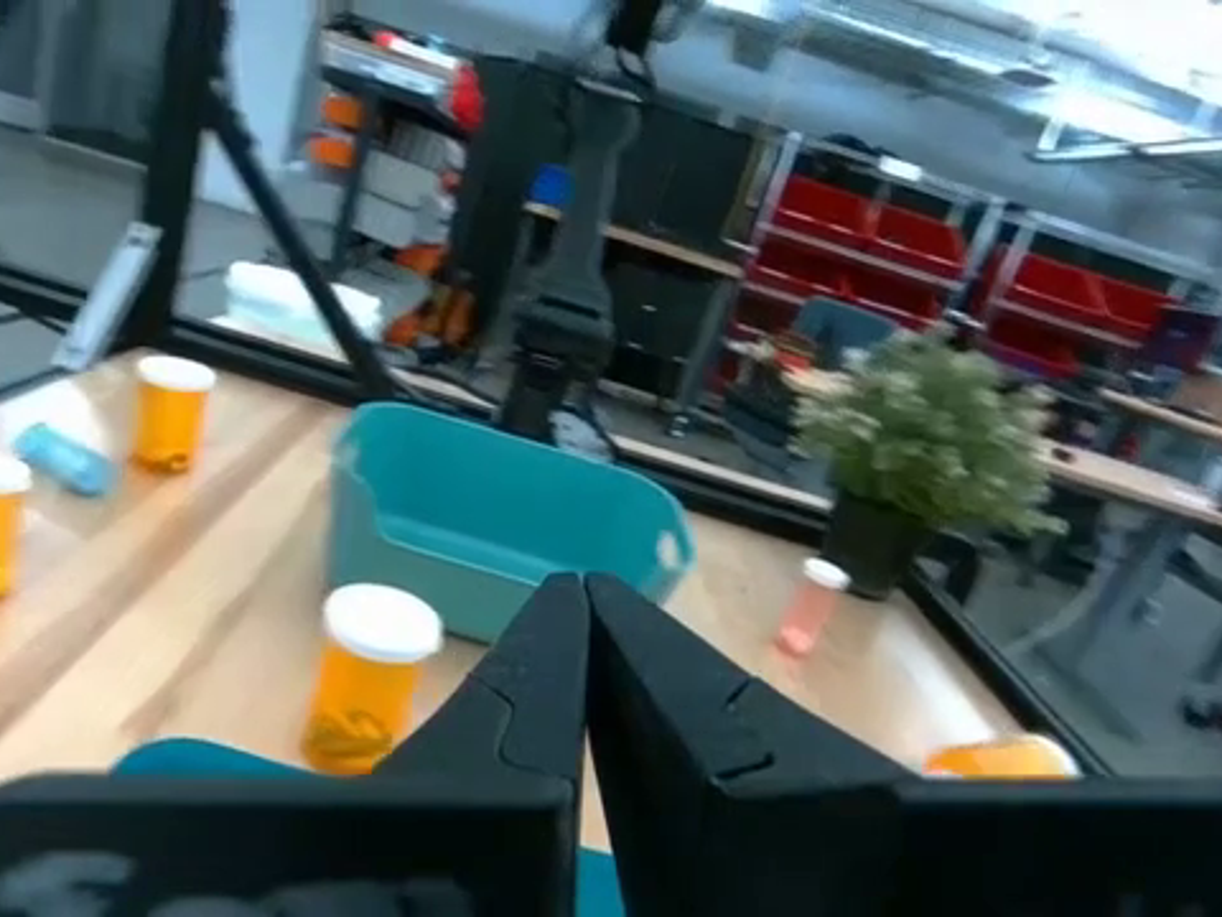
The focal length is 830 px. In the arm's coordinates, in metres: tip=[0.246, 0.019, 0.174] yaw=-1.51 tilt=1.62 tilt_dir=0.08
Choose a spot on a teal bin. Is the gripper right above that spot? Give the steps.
Teal bin: pixel (474, 510)
Going straight down, the gripper lands: below the image
Gap right in the image ≈ 0.013 m
Gap up in the image ≈ 0.414 m
Image right, in the arm's axes = (cos(yaw), sin(yaw)) = (cos(-1.51), sin(-1.51)) = (0.061, -0.998)
Image up, in the arm's axes = (-sin(yaw), cos(yaw)) = (0.998, 0.061)
Move = gap right × image right + gap up × image up = 0.013 × (0.061, -0.998) + 0.414 × (0.998, 0.061) = (0.414, 0.012) m
Target = tip + move = (0.246, 0.019) + (0.414, 0.012) = (0.660, 0.031) m
Length of the move = √(0.414² + 0.012²) = 0.414 m
Lined up (within 0.02 m)? 0.414 ≥ 0.02, so no
